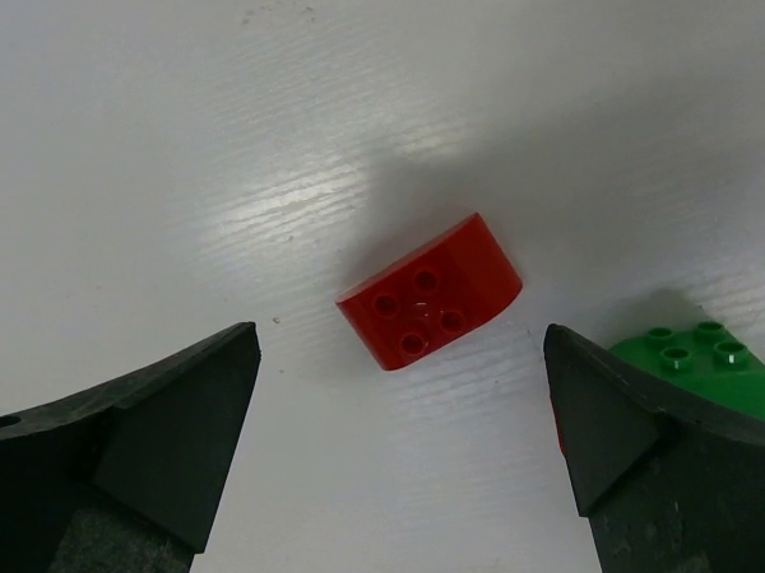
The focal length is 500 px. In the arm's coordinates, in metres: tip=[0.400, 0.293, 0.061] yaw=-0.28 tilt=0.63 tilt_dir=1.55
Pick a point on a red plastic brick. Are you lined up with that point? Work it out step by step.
Red plastic brick: pixel (454, 283)
Going straight down, the gripper lands at: (413, 314)
Error right in the image ≈ 0.013 m
Error up in the image ≈ 0.011 m
Image right, in the arm's axes = (cos(yaw), sin(yaw)) = (cos(-0.28), sin(-0.28)) = (0.961, -0.276)
Image up, in the arm's axes = (-sin(yaw), cos(yaw)) = (0.276, 0.961)
Move = error right * image right + error up * image up = 0.013 * (0.961, -0.276) + 0.011 * (0.276, 0.961) = (0.016, 0.007) m
Target = tip + move = (0.400, 0.293) + (0.016, 0.007) = (0.416, 0.300) m
Distance to move = sqrt(0.016^2 + 0.007^2) = 0.017 m
Lined up (within 0.02 m)? 0.017 < 0.02, so yes
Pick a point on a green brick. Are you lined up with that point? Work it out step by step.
Green brick: pixel (704, 360)
Going straight down, the gripper lands at: (413, 314)
Error right in the image ≈ 0.093 m
Error up in the image ≈ -0.010 m
Image right, in the arm's axes = (cos(yaw), sin(yaw)) = (cos(-0.28), sin(-0.28)) = (0.961, -0.276)
Image up, in the arm's axes = (-sin(yaw), cos(yaw)) = (0.276, 0.961)
Move = error right * image right + error up * image up = 0.093 * (0.961, -0.276) + (-0.010) * (0.276, 0.961) = (0.087, -0.035) m
Target = tip + move = (0.400, 0.293) + (0.087, -0.035) = (0.487, 0.258) m
Distance to move = sqrt(0.087^2 + (-0.035)^2) = 0.094 m
Lined up (within 0.02 m)? 0.094 >= 0.02, so no
